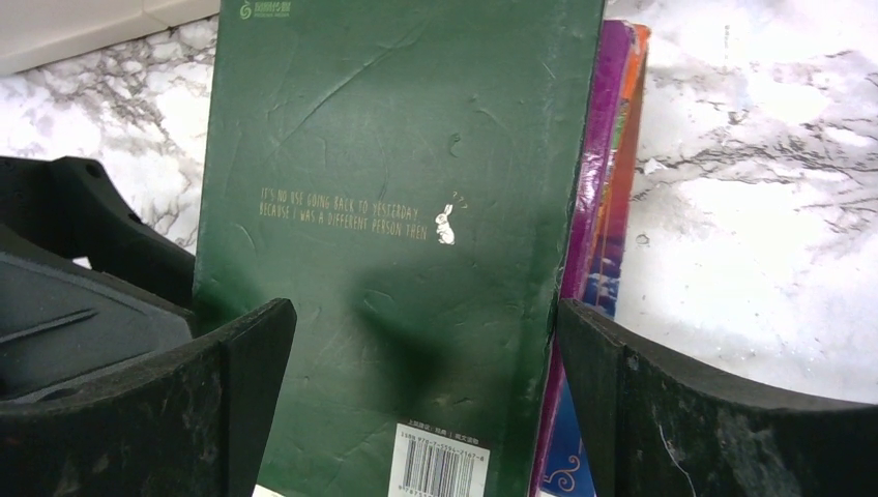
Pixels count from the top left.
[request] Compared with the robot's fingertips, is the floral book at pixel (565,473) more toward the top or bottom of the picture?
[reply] The floral book at pixel (565,473) is nearer the bottom of the picture than the robot's fingertips.
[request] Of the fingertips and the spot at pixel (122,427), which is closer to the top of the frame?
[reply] The fingertips are nearer the top of the frame than the spot at pixel (122,427).
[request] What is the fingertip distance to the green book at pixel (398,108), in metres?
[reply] Distance is 0.069 metres.
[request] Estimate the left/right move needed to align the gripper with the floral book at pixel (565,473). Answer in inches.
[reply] Looks like 2.4 inches to the right.
